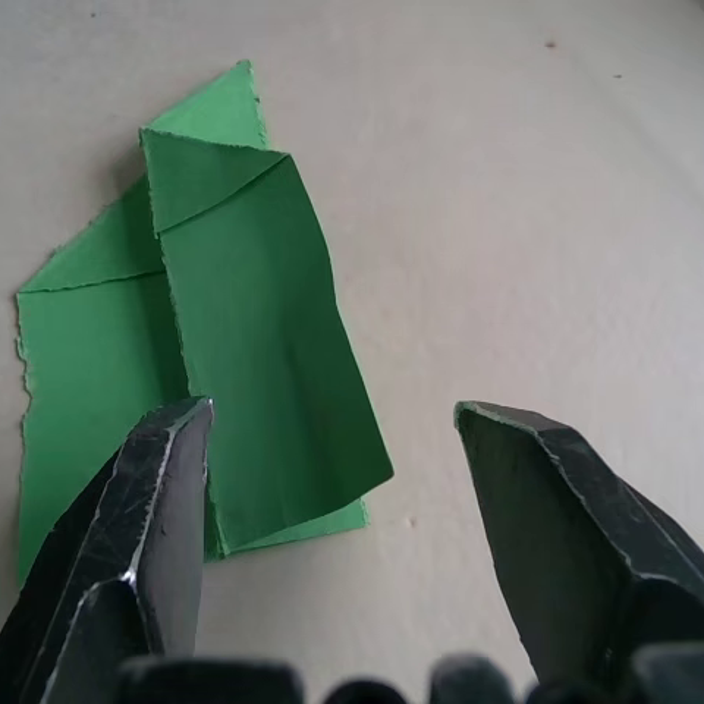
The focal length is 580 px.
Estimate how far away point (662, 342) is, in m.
0.145
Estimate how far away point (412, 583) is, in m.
0.117
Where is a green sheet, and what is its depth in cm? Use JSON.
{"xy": [217, 307], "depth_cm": 14.6}
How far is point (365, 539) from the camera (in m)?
0.120
